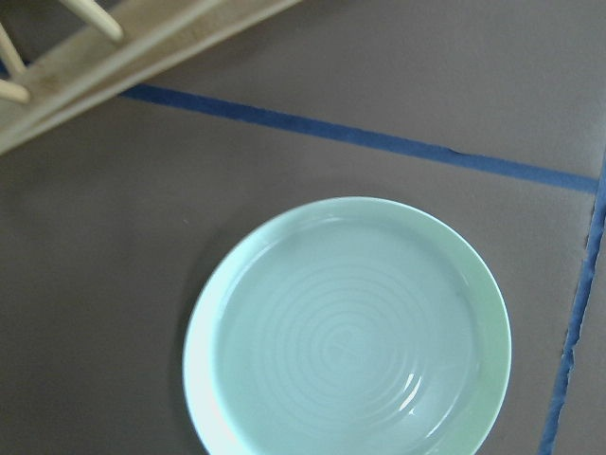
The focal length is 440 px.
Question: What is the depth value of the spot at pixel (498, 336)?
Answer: 27 cm

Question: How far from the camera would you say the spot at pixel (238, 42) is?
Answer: 26 cm

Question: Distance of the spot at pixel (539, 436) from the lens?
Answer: 28 cm

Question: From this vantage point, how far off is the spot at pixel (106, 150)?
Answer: 26 cm

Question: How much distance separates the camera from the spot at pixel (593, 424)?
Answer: 28 cm

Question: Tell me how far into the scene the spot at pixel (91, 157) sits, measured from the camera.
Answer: 26 cm

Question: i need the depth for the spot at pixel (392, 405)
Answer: 27 cm

